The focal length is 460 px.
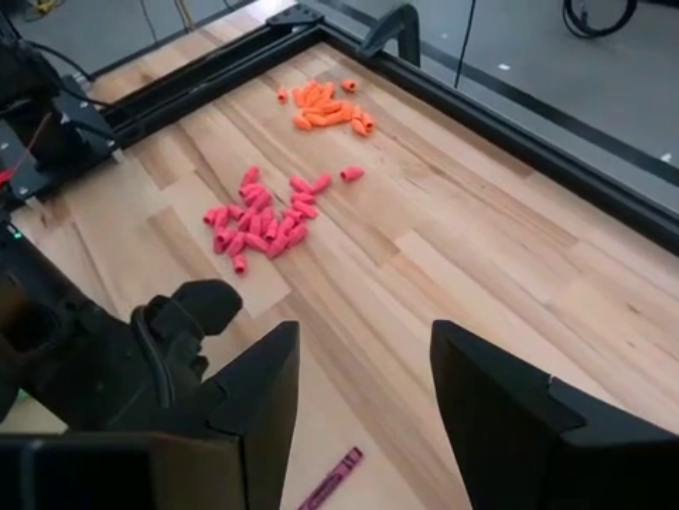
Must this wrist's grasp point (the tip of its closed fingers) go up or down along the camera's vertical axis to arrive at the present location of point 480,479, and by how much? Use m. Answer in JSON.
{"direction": "down", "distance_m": 0.021}

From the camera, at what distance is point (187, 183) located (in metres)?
0.49

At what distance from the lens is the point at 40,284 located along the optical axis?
22.3 centimetres

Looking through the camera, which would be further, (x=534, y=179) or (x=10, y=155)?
(x=10, y=155)

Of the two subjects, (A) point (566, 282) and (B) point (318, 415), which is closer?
(B) point (318, 415)

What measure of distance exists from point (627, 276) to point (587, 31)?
1.99 m

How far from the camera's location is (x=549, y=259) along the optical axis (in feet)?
1.25

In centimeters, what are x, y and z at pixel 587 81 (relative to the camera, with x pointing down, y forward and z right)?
(-66.8, 178.4, 95.7)

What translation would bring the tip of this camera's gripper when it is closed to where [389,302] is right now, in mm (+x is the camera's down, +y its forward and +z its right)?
(19, 267, 34)

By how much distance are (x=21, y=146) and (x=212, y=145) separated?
23.6 cm

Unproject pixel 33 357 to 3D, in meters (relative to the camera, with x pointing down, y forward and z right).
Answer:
(0.047, 0.202, -0.140)

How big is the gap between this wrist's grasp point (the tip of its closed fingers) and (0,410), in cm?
15.2

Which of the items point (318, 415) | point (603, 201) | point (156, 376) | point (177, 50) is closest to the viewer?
point (156, 376)

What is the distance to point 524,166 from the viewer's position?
0.44 m

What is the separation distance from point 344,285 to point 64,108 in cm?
41.7

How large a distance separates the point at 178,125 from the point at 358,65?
0.24 m

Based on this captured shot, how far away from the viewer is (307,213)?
438 mm

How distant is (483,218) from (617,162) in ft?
4.54

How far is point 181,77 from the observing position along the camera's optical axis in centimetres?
59.0

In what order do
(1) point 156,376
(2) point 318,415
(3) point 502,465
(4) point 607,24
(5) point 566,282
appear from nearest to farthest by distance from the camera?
(3) point 502,465 → (1) point 156,376 → (2) point 318,415 → (5) point 566,282 → (4) point 607,24

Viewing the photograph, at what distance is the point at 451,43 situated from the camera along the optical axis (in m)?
2.10

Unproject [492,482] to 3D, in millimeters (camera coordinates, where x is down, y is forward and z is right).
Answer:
(38, 77, 26)

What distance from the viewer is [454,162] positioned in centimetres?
46.1

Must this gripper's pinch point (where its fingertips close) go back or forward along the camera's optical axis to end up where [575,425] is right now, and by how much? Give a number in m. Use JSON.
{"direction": "back", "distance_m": 0.049}

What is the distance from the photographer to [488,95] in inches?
71.66

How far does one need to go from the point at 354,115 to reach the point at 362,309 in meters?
0.24

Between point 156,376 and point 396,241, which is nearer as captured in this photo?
point 156,376
